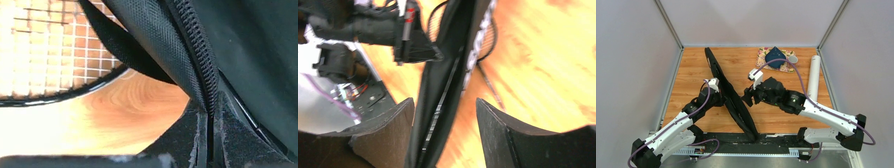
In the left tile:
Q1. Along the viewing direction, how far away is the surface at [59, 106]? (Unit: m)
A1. Around 0.243 metres.

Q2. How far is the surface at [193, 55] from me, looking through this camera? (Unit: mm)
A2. Around 99 millimetres.

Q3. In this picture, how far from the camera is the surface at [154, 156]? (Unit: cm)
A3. Around 3.6 centimetres.

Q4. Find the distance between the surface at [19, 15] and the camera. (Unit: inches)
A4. Around 9.0 inches.

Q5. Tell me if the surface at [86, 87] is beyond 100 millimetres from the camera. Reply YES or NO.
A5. YES.

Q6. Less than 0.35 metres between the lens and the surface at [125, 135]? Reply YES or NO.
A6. YES.

